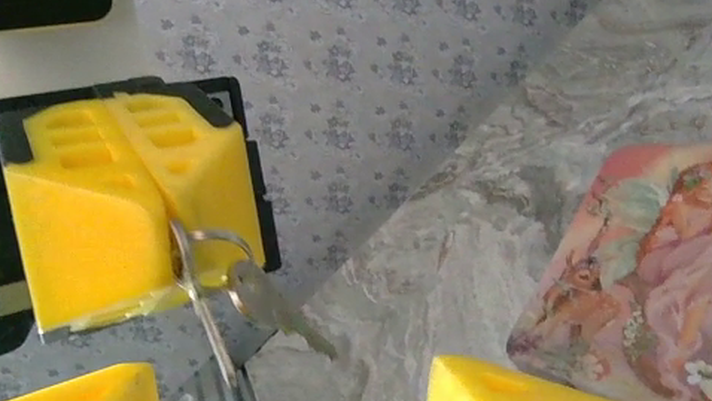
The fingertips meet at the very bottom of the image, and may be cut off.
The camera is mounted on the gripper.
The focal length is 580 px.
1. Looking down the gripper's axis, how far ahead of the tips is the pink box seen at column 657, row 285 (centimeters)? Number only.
19.4
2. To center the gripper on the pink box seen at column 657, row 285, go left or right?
right
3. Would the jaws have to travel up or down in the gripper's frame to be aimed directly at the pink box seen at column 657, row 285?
down
